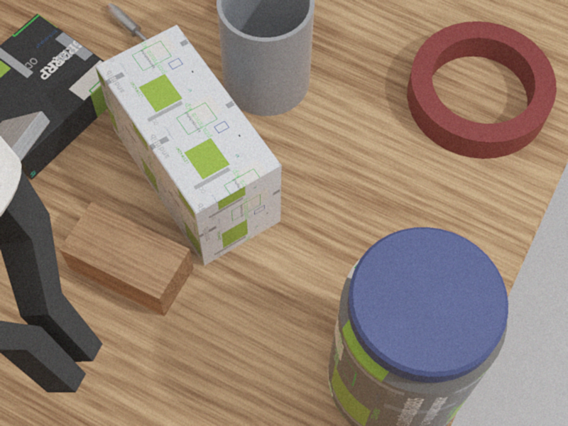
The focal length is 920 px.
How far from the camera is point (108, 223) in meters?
0.611

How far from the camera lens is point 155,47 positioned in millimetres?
615

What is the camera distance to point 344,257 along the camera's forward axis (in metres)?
0.638

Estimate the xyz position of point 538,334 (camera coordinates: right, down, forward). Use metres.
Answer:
(0.348, 0.166, 1.257)

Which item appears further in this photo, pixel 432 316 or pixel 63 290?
pixel 63 290

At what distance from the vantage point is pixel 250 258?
2.092 ft

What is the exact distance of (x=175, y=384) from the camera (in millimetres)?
597

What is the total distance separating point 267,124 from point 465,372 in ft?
0.945

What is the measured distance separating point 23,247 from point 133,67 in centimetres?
27.9

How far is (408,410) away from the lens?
0.501m

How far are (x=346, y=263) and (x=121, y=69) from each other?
0.201 m

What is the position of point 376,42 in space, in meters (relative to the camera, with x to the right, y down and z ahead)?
(0.073, -0.133, 0.720)

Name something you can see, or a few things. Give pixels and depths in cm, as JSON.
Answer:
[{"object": "box", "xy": [192, 143], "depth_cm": 58.2}, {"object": "jar", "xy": [415, 329], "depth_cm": 46.2}, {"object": "block", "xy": [127, 258], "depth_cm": 60.0}, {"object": "plug", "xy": [125, 21], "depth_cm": 71.4}]

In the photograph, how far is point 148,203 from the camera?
25.80 inches

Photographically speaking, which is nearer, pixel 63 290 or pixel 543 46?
pixel 63 290

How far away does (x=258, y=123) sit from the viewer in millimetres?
686

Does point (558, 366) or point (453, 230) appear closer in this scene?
point (453, 230)

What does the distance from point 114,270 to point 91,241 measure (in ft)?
0.089
